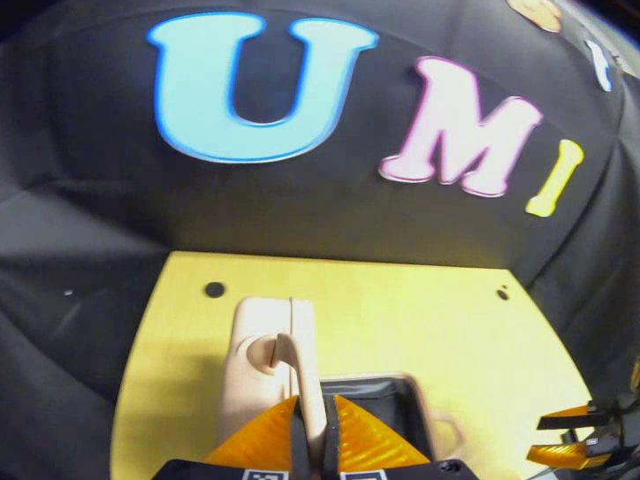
The distance from the camera to the spot at (260, 448) comes out to 7.4 centimeters.
Straight-line distance, the spot at (135, 359) to the spot at (397, 113): 70.4 centimeters.
Relative to the camera, the spot at (327, 193) sits at a depth of 55.8 centimeters.
From where the picture was taken, the spot at (397, 113) is about 45.1 centimeters away.
